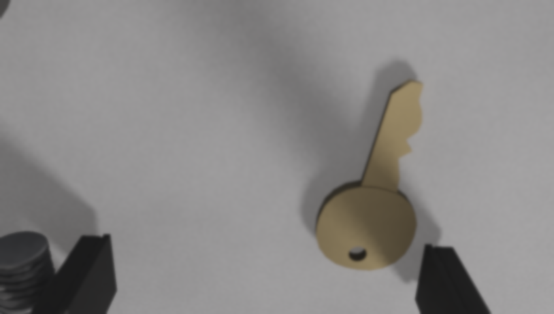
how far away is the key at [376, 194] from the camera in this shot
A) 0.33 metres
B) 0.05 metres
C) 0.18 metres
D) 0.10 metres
D
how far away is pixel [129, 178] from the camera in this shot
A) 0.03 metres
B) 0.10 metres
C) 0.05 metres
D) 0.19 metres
B
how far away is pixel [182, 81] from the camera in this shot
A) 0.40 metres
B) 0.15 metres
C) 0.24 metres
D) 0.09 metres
D
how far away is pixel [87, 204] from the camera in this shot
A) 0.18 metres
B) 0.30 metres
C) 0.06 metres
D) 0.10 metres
D
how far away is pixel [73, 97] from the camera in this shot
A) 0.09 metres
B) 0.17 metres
A
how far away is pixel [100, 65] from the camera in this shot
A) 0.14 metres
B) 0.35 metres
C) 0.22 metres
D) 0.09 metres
D
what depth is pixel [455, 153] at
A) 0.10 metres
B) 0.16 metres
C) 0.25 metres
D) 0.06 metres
A
